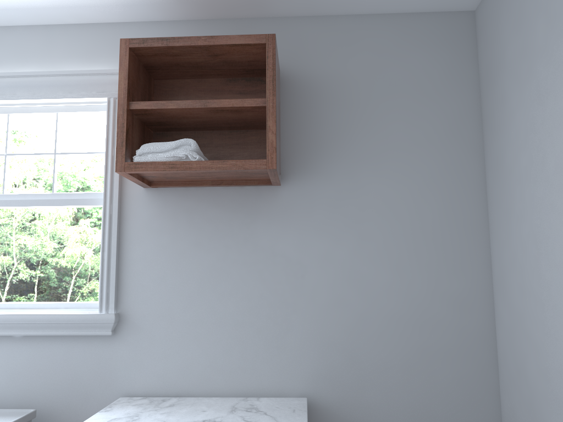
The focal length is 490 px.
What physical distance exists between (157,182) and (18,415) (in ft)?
3.76

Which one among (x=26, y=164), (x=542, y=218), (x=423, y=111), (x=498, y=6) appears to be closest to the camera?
(x=542, y=218)

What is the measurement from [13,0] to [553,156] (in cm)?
235

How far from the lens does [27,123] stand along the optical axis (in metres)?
14.5

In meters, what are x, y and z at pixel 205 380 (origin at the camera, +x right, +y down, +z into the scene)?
(-0.34, 0.76, 2.17)

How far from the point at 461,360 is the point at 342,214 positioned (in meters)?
0.83

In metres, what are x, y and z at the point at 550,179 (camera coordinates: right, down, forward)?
(0.91, -0.11, 1.65)

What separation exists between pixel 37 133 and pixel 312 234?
1448 cm

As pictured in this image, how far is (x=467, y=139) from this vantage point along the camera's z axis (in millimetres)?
2260

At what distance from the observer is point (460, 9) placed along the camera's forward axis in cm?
233

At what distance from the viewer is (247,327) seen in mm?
2195

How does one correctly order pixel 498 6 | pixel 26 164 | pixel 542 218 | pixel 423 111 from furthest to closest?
pixel 26 164, pixel 423 111, pixel 498 6, pixel 542 218

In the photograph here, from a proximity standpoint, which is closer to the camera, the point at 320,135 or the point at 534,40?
the point at 534,40

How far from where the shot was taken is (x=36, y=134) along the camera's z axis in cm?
1444

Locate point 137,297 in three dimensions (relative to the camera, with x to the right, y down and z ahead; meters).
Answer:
(-0.66, 0.40, 2.23)

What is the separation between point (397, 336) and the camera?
216cm

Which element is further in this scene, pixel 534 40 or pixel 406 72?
pixel 406 72

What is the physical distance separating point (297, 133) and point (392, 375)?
117 cm

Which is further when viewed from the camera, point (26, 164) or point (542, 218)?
point (26, 164)

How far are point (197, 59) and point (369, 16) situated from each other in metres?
0.87

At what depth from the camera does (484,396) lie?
83.0 inches

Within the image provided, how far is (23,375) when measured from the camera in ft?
7.26

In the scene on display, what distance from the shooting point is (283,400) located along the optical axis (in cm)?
208
